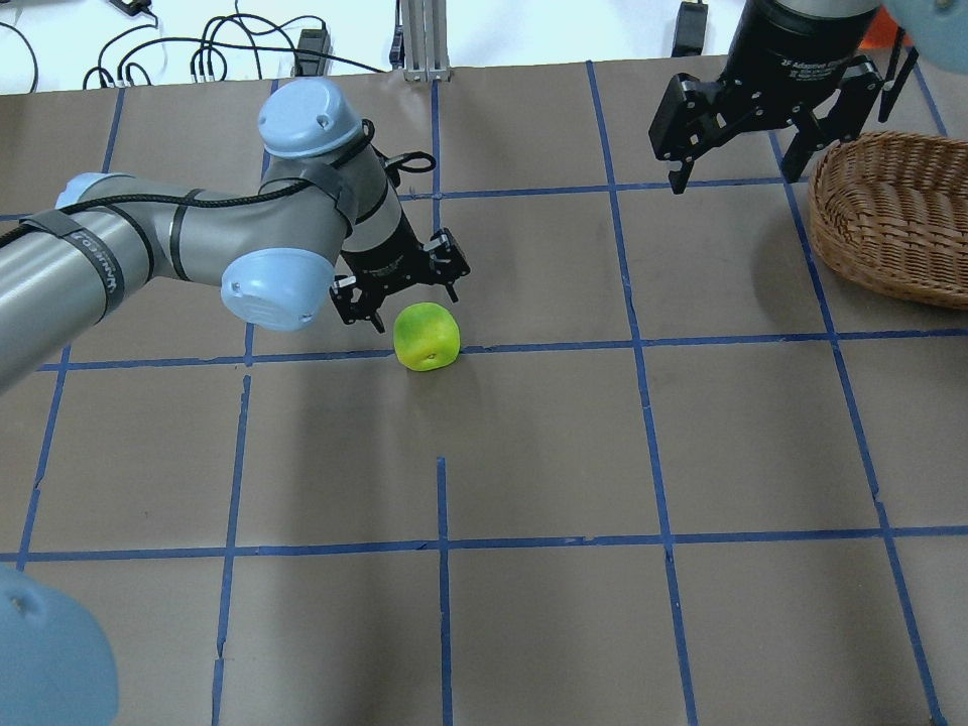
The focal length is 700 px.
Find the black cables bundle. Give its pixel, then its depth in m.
(207, 50), 1.189 m
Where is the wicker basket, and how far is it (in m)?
(949, 223), 0.901 m
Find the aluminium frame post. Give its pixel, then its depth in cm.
(425, 21), 96.7 cm
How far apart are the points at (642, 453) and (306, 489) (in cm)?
39.5
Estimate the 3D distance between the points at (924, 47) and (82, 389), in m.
0.891
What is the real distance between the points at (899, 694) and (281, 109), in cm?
80.2
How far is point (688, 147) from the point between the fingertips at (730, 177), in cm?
7.3
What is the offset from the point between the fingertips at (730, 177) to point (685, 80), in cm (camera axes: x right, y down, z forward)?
-6.9, -4.6, -8.6
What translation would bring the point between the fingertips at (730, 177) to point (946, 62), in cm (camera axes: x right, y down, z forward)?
-3.3, 2.5, -28.3
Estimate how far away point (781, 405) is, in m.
0.831
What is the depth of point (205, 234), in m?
0.530
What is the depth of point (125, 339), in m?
0.913
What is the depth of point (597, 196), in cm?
96.3
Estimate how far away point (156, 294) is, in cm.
94.1
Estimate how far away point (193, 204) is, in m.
0.531
